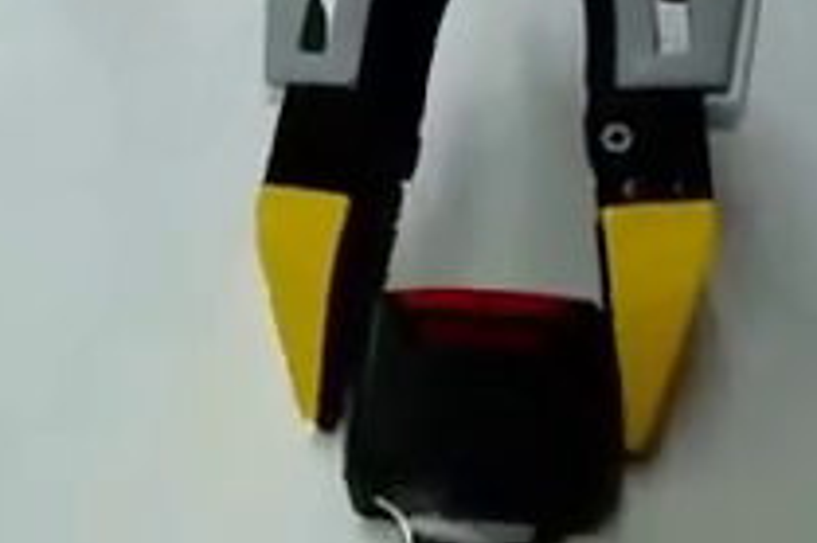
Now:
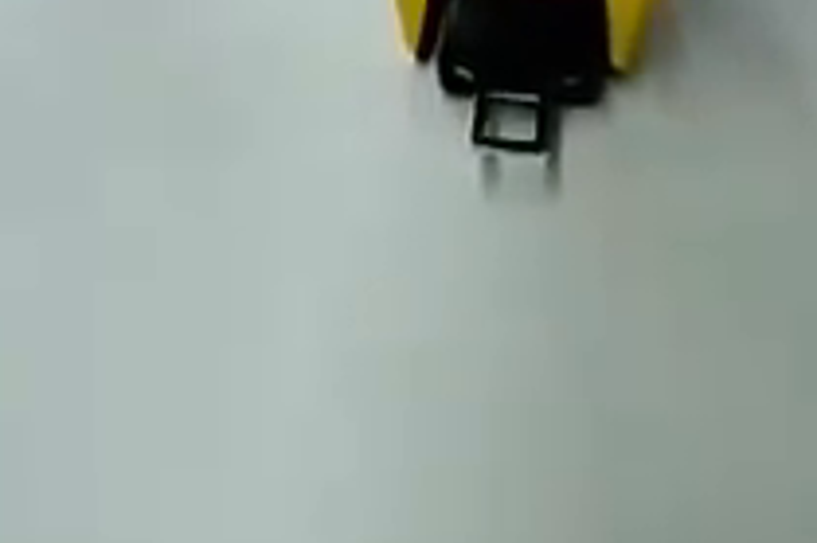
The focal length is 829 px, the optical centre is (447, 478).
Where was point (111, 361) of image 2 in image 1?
[112, 375]
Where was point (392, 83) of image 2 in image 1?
hidden
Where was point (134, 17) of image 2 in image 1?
[134, 41]
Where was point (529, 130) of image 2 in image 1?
moved
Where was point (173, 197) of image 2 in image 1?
[174, 216]
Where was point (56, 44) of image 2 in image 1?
[57, 68]
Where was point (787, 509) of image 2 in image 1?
[781, 513]
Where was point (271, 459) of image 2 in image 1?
[270, 468]
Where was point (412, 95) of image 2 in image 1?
hidden
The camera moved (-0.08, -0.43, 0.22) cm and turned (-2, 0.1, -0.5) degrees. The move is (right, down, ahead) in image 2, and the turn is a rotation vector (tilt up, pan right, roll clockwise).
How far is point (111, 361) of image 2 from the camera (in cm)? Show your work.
In image 1: (112, 375)
Lens distortion: too large to triangulate
Depth by eye ~ 18.4 cm
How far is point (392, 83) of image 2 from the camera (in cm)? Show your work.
In image 1: hidden, so can't triangulate
Depth by eye ~ 24.1 cm
